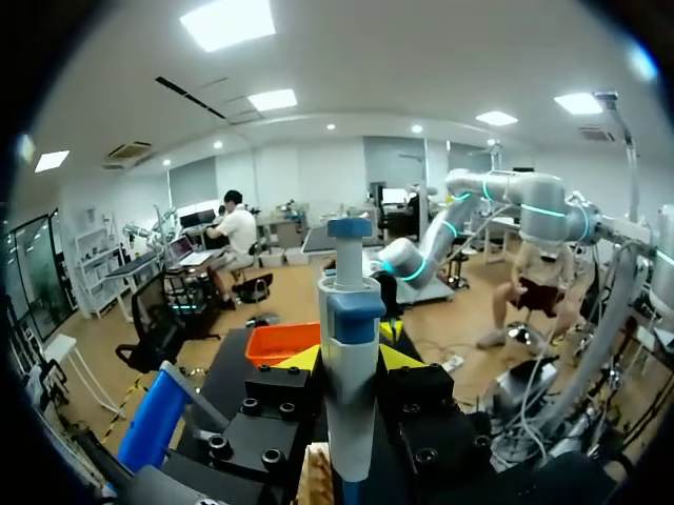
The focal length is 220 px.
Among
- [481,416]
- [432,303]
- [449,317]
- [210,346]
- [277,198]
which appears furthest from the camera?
[277,198]

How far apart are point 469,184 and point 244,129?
3.950 m

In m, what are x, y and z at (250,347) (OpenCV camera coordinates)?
(-0.291, 0.250, 0.586)

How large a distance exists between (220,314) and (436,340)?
7.734 ft

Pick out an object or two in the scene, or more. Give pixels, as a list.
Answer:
- pipette (352, 316)

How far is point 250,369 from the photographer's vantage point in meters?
0.599

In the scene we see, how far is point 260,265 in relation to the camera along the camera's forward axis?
3733 mm

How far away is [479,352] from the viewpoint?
1.520m

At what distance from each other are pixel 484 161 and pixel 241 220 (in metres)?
6.320

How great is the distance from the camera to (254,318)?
225.4 centimetres

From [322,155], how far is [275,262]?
2847mm

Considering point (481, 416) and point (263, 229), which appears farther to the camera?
point (263, 229)

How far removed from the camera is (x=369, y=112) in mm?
3212

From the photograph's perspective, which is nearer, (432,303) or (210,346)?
(210,346)

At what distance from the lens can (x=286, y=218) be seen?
13.087 feet

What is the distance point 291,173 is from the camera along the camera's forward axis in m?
4.802

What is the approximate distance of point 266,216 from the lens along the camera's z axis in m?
4.548

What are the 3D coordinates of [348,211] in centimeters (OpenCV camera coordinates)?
(-0.6, -100.8, 430.4)
